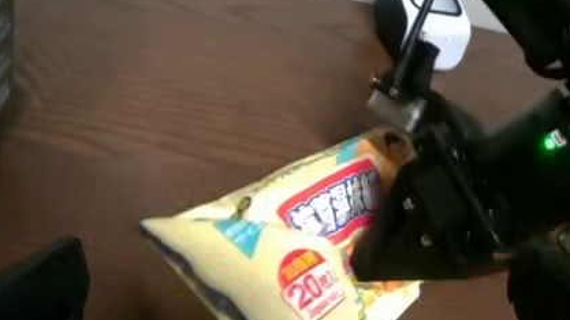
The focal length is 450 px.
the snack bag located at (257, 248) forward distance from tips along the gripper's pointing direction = 11.3 cm
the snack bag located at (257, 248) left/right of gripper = left
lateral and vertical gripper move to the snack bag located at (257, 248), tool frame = left: 2.0 cm, then down: 10.4 cm
